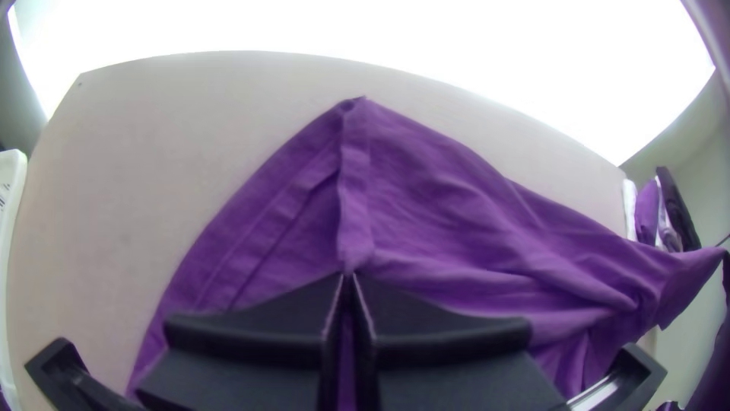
Is point column 313, row 129 less than 70 millimeters away from where the picture was taken?
Options: No | Yes
Answer: No
Is point column 563, row 175 less than 490 millimeters away from where the picture was taken?
Options: Yes | No
Answer: Yes
Is point column 398, row 49 less than 670 millimeters away from where the picture was taken?
Options: No | Yes
Answer: Yes
Is point column 179, row 167 less than 70 millimeters away from where the picture was taken?
Options: Yes | No
Answer: No
Is point column 194, row 181 less than 62 millimeters away from where the picture was taken?
Options: Yes | No
Answer: No
Is point column 469, row 19 less than 700 millimeters away from where the picture was taken?
Options: No | Yes
Answer: Yes
depth of point column 524, row 230
Options: 180 millimeters | 115 millimeters
Answer: 180 millimeters
